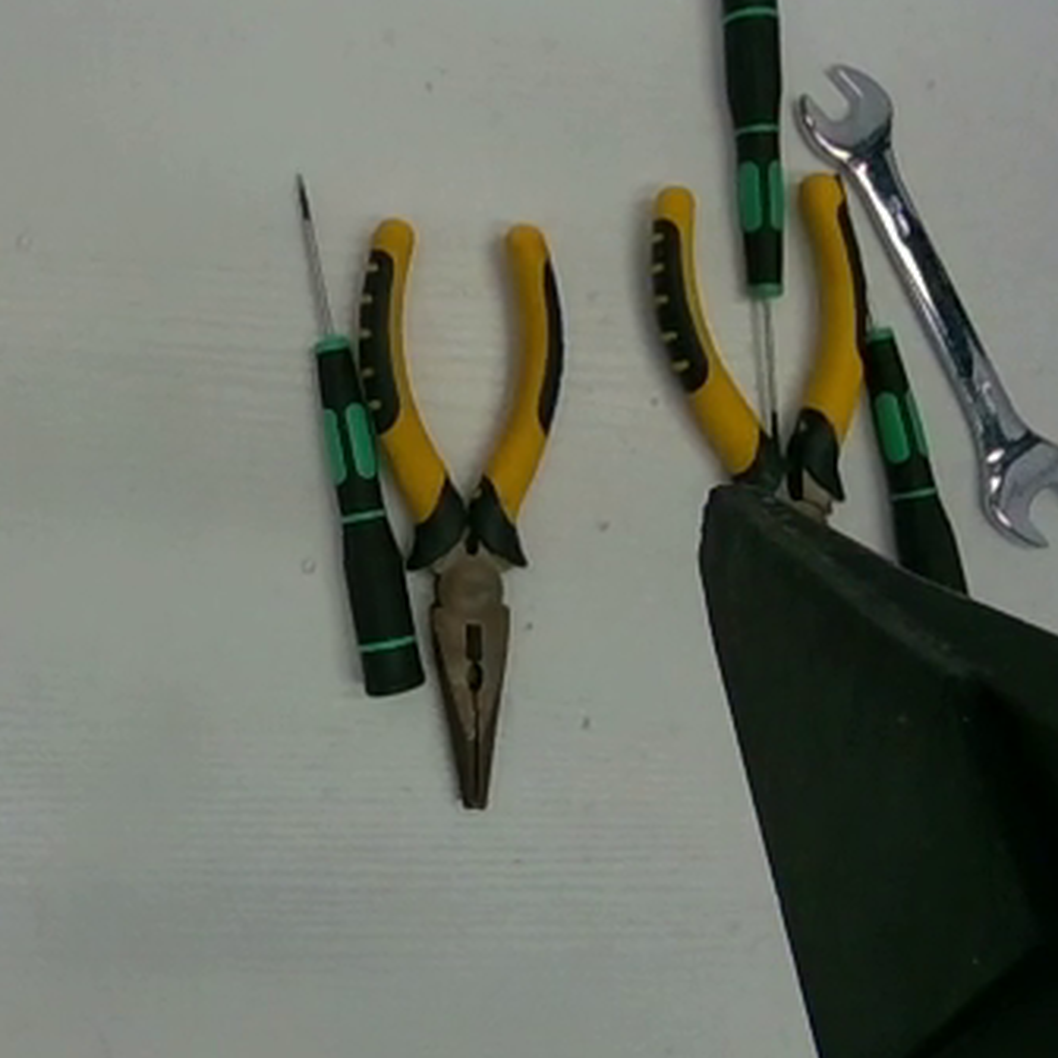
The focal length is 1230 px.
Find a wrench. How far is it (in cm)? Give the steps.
Pixel: (936, 313)
Edge pixels: (842, 114), (1034, 500)
Apparent size = sqrt((1034 - 842)**2 + (500 - 114)**2) = 431 px
True size ~ 12.9 cm
Depth = focal length * true size / apparent size = 1230 * 12.9 / 431 = 36.8 cm
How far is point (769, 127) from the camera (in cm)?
35.7
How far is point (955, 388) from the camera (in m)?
0.366
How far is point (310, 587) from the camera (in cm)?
33.5
